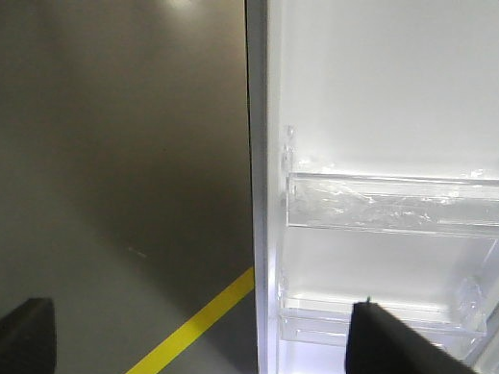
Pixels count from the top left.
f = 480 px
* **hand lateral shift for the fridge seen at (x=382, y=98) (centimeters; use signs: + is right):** +18.2
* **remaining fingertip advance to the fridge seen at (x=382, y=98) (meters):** 0.395
